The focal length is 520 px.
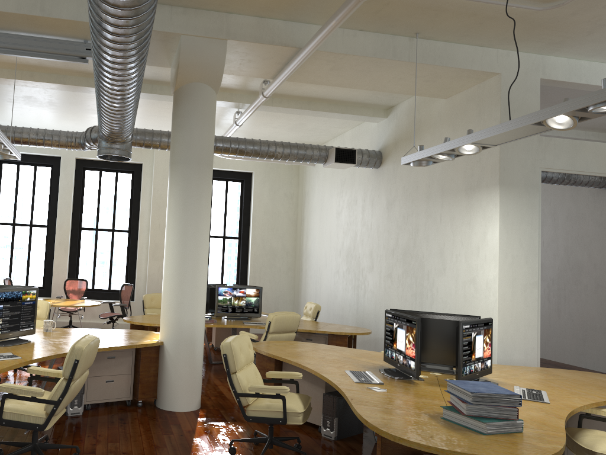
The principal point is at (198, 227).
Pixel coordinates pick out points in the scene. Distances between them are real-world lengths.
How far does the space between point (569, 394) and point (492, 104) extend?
3.67 m

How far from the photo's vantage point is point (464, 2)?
5359 mm

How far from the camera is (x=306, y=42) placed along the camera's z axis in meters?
5.76

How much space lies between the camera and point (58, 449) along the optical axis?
449 cm

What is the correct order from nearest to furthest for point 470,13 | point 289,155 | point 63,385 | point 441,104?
point 63,385
point 470,13
point 441,104
point 289,155

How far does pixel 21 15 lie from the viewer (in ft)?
18.1

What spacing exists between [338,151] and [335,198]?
2.30 metres

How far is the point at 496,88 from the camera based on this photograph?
6442 millimetres

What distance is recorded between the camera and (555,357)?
10.9 meters

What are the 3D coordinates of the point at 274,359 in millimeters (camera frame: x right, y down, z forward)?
(835, 1439, 5712)

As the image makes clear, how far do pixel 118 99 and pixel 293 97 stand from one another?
157 inches

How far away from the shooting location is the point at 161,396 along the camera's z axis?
19.3 feet

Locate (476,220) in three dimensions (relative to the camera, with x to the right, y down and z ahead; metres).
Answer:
(3.53, -0.09, 6.65)

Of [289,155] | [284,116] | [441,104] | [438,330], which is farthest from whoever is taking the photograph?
[284,116]

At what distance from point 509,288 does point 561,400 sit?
8.00 ft

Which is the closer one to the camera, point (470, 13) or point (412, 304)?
point (470, 13)

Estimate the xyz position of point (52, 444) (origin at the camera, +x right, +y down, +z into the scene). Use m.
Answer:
(-1.16, 1.72, 4.17)

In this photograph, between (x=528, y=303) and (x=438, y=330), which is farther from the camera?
(x=528, y=303)

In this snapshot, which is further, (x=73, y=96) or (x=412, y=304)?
(x=73, y=96)

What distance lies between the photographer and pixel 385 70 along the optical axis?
650 centimetres

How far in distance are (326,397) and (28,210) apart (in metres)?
14.7

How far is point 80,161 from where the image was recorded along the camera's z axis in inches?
492

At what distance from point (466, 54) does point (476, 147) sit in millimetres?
1943
